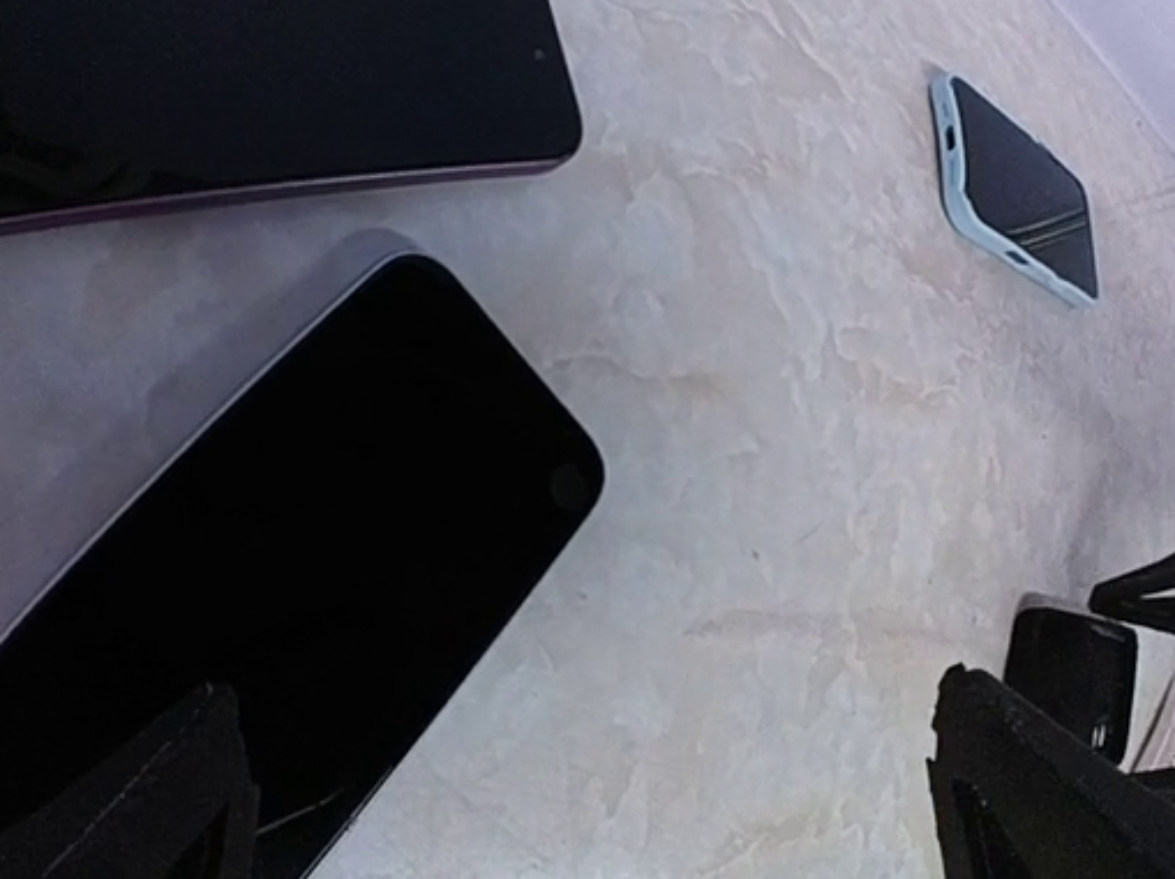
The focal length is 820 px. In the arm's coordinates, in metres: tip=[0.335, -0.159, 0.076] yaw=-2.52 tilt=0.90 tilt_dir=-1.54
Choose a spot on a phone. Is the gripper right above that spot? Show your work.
Phone: pixel (132, 54)
Going straight down, the gripper lands at: (403, 670)
Gap right in the image ≈ -0.062 m
Gap up in the image ≈ 0.112 m
Image right, in the arm's axes = (cos(yaw), sin(yaw)) = (cos(-2.52), sin(-2.52)) = (-0.813, -0.582)
Image up, in the arm's axes = (-sin(yaw), cos(yaw)) = (0.582, -0.813)
Move = gap right · image right + gap up · image up = -0.062 · (-0.813, -0.582) + 0.112 · (0.582, -0.813) = (0.116, -0.055) m
Target = tip + move = (0.335, -0.159) + (0.116, -0.055) = (0.451, -0.214) m
Length of the move = √(0.116² + (-0.055)²) = 0.128 m
Lined up (within 0.02 m)? 0.128 ≥ 0.02, so no
